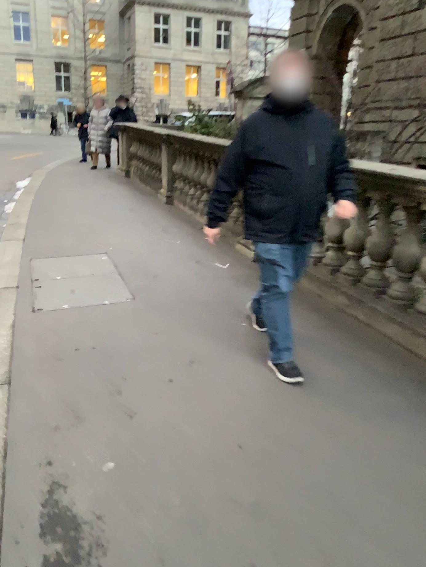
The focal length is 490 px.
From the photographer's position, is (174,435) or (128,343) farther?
(128,343)

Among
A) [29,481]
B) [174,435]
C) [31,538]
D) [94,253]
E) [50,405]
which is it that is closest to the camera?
[31,538]

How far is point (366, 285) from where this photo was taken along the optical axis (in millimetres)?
3433

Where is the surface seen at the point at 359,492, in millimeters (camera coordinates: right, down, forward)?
(563, 807, 1890)

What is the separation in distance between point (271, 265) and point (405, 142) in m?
2.27

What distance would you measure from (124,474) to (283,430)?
2.43ft

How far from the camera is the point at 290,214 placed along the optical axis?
8.55 feet

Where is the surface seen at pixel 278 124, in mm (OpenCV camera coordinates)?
(348, -843, 2570)

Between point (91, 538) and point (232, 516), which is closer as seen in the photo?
point (91, 538)

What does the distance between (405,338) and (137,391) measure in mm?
1660

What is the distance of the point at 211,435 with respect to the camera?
2.20 m

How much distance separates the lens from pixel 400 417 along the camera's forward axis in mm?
2353

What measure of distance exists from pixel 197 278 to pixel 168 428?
2.07m

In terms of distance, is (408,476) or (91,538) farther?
(408,476)

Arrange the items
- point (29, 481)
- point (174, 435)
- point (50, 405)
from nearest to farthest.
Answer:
1. point (29, 481)
2. point (174, 435)
3. point (50, 405)

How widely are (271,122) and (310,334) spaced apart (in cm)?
140

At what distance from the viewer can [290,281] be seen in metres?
2.83

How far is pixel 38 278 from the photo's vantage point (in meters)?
4.12

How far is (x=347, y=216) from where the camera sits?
361 cm

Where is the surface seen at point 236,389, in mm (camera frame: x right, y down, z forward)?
(127, 555, 2561)

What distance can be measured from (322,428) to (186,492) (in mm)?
736

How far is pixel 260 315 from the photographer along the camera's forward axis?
2.91 metres

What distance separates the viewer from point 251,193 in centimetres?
264
